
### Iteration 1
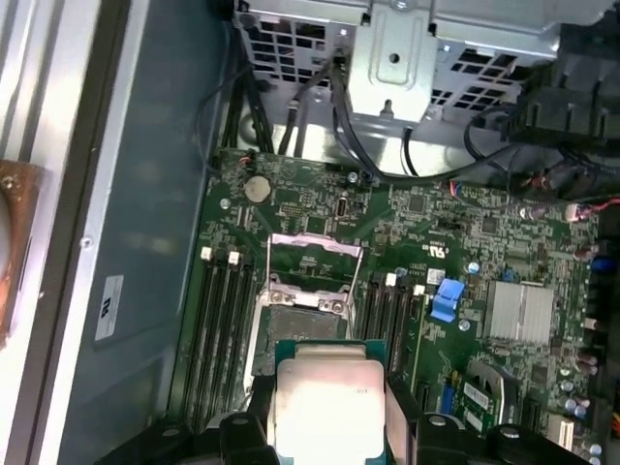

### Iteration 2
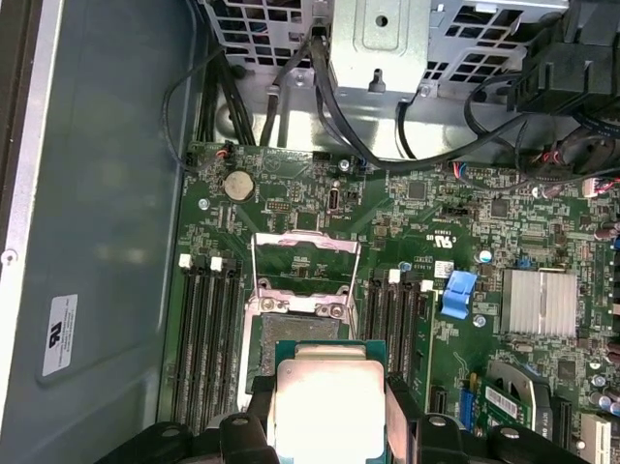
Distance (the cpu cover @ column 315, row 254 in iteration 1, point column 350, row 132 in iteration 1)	10 cm
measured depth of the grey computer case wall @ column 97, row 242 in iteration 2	17 cm
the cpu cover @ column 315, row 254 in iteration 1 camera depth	29 cm
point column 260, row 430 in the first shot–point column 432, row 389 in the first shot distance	22 cm
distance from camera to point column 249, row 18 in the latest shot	23 cm
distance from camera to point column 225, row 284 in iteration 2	26 cm
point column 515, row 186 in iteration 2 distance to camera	26 cm
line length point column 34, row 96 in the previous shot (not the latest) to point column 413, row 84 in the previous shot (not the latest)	32 cm
